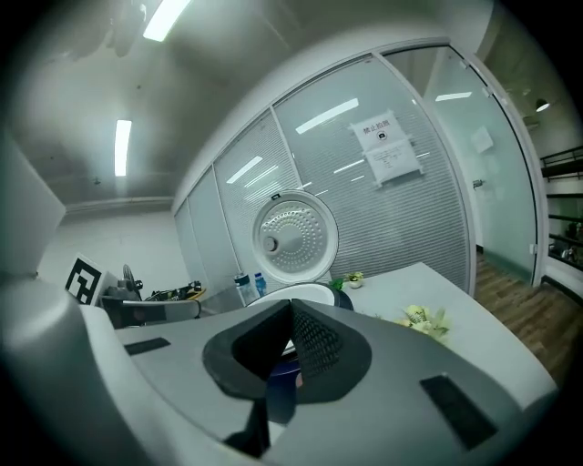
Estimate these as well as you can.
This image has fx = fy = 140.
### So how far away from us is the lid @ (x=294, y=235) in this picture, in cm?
Estimated at 38.4 cm.

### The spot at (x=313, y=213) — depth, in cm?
Around 35.7 cm.

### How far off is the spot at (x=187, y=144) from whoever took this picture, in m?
The spot at (x=187, y=144) sits about 1.960 m away.

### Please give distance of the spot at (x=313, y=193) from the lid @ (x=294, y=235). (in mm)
750 mm or so.

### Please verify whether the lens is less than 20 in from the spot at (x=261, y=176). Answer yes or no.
No.

